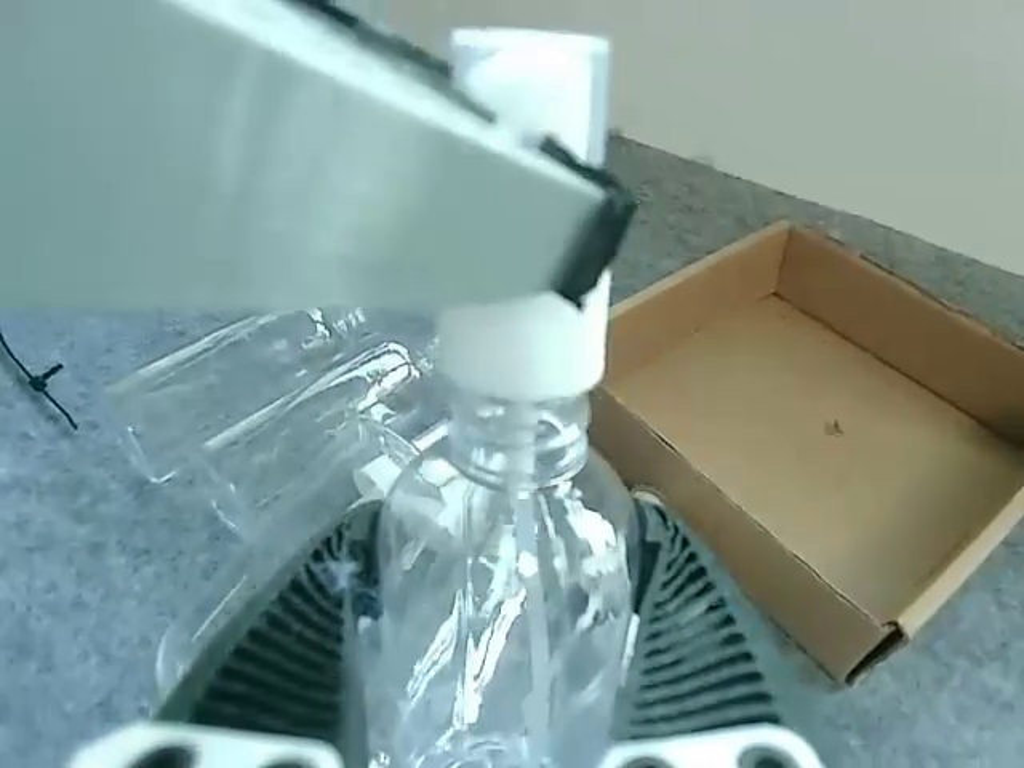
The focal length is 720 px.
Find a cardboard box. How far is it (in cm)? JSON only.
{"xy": [826, 420], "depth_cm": 31.3}
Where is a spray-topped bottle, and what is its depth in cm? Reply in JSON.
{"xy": [506, 604], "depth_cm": 10.8}
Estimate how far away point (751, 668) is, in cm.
8.4
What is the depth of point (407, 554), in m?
0.110
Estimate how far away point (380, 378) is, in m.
0.316
